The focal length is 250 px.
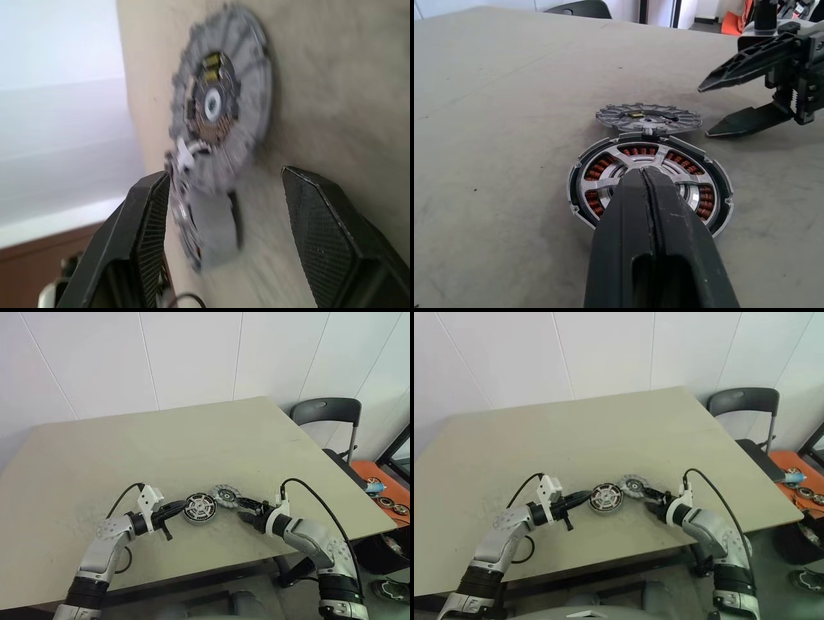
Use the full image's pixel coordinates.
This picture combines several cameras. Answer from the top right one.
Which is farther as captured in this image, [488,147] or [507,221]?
[488,147]

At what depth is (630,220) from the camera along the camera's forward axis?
65mm

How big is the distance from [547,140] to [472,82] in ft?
0.551

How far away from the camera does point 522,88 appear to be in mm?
299

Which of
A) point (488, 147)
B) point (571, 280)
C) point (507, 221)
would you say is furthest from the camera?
point (488, 147)

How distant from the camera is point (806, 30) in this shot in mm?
189

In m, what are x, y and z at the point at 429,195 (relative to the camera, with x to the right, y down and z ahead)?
(-0.127, 0.027, 0.166)

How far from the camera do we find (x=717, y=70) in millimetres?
194

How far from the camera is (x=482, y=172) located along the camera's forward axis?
184 mm

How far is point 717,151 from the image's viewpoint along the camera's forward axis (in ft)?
0.695

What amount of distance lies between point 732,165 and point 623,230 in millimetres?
163

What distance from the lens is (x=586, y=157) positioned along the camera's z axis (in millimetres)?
162

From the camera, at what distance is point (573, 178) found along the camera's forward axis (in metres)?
0.154

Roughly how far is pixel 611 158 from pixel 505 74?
249 mm

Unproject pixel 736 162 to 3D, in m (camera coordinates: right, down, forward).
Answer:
(0.095, 0.006, 0.202)

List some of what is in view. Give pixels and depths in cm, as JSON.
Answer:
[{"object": "rotor", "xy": [660, 155], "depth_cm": 16.5}]

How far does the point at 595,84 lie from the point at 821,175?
0.246 m

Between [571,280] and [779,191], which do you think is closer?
[571,280]
